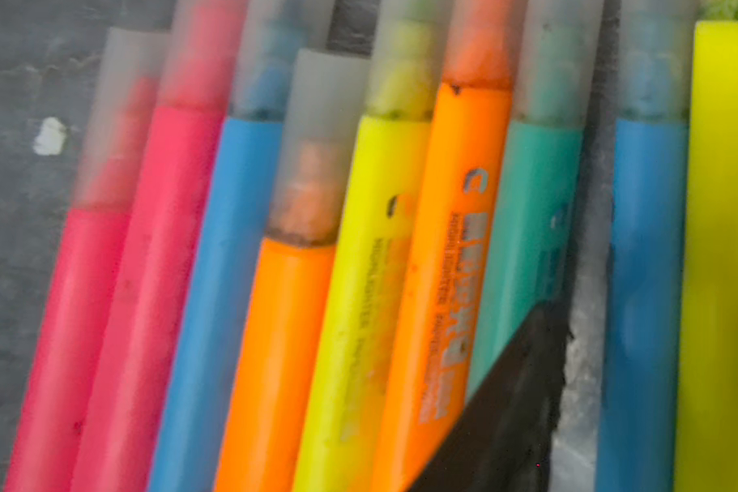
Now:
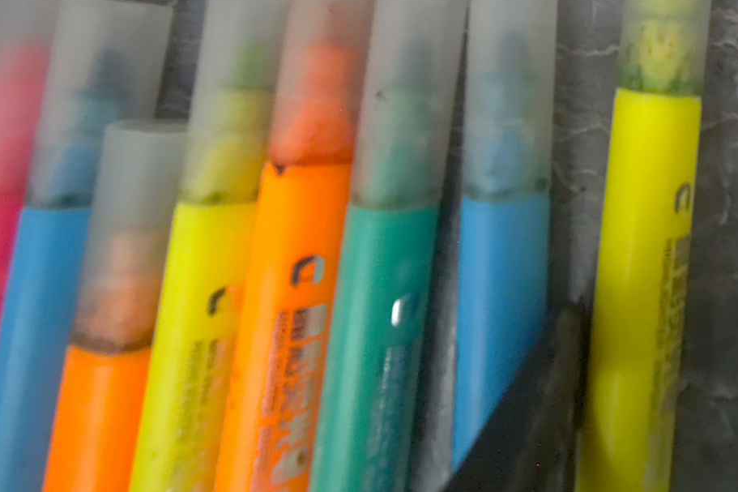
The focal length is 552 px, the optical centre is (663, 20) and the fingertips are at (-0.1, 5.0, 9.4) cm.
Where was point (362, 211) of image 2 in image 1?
[528, 127]
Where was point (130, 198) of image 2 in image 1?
[317, 113]
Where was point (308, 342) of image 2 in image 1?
[470, 245]
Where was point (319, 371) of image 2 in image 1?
[480, 271]
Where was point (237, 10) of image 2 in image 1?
out of view
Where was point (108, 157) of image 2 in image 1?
[300, 77]
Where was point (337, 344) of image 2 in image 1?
[497, 246]
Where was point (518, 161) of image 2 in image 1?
[668, 90]
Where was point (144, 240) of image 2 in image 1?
[330, 150]
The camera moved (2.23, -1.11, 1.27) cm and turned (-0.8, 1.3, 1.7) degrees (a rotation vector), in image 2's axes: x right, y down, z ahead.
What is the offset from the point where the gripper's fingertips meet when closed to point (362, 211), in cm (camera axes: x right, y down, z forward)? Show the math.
In image 1: (528, 127)
Lens distortion: small
Corrected for the turn = (528, 127) rotated by (0.8, -1.3, -1.7) degrees = (518, 124)
Shift in x = 518 − 362 = 156 px
Pixels from centre = 518 − 663 = -145 px
Depth = (focal length × move right − pixels from centre × move ahead) / shift = (552 × 2.23 − (-145) × 1.27) / 156 = (1230.96 − (-184.15)) / 156 = 1415.11 / 156 = 9.1 cm
Right of the camera ≈ -5.0 cm
Down from the camera ≈ 2.9 cm
From the fingertips = (right, down, depth) − fingertips = (-5.0, 2.9, 9.1) − (-0.1, 5.0, 9.4) = (-4.9, -2.1, -0.3) cm
Would closing now pinch that exact spot? no
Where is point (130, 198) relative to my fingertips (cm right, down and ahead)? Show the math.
In image 1: (317, 113)
Lens distortion: small
Corrected for the turn = (317, 113) rotated by (0.8, -1.3, -1.7) degrees = (303, 117)
Shift in x = 303 − 130 = 173 px
Pixels from centre = 303 − 663 = -360 px
Depth = (focal length × move right − pixels from centre × move ahead) / shift = (552 × 2.23 − (-360) × 1.27) / 173 = (1230.96 − (-457.2)) / 173 = 1688.16 / 173 = 9.8 cm
Right of the camera ≈ -9.5 cm
Down from the camera ≈ 3.0 cm
From the fingertips = (right, down, depth) − fingertips = (-9.5, 3.0, 9.8) − (-0.1, 5.0, 9.4) = (-9.4, -2.0, 0.4) cm
Would closing now pinch that exact spot? no
